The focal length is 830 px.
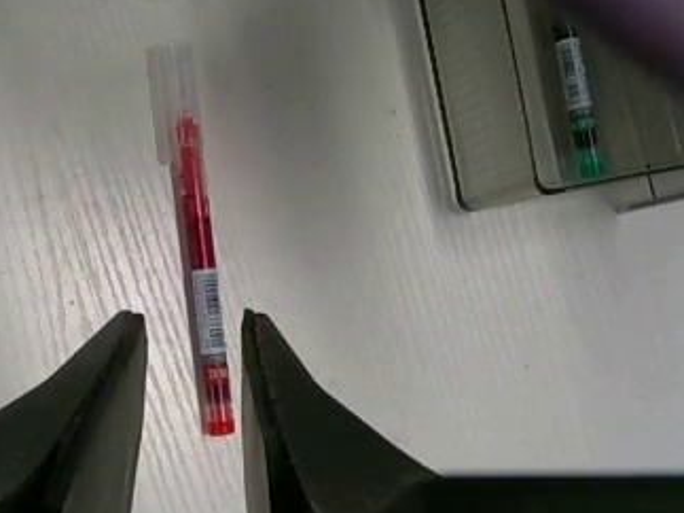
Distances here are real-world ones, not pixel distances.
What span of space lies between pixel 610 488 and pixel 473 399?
31.2cm

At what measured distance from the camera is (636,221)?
390mm

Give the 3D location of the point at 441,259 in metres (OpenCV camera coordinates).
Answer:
(0.039, 0.001, 0.343)

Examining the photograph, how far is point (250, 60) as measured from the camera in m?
0.315

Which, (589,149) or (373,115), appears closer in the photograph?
(373,115)

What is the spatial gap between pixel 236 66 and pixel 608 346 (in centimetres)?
19.9

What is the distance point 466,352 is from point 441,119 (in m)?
0.096

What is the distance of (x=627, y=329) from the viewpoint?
38.0cm

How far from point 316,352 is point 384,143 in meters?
0.089

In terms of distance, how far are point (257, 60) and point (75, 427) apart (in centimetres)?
24.5

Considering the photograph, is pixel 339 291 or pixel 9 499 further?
pixel 339 291

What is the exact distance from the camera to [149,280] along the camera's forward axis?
0.288 metres

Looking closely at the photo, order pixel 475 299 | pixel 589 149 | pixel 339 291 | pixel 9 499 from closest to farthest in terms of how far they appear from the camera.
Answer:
pixel 9 499
pixel 339 291
pixel 475 299
pixel 589 149

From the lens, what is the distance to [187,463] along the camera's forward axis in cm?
28.7

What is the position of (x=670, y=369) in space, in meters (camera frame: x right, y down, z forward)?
(0.143, 0.050, 0.388)

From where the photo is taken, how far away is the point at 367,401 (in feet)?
1.052

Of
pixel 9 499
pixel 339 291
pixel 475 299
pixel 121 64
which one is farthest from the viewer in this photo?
pixel 475 299

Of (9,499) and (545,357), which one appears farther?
(545,357)

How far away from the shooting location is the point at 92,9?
0.951 ft

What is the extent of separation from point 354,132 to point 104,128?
0.099 metres

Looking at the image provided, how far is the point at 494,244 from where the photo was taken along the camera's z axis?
0.355m

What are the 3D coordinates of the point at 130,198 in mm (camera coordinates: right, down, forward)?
(-76, -21, 289)

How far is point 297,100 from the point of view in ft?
1.057
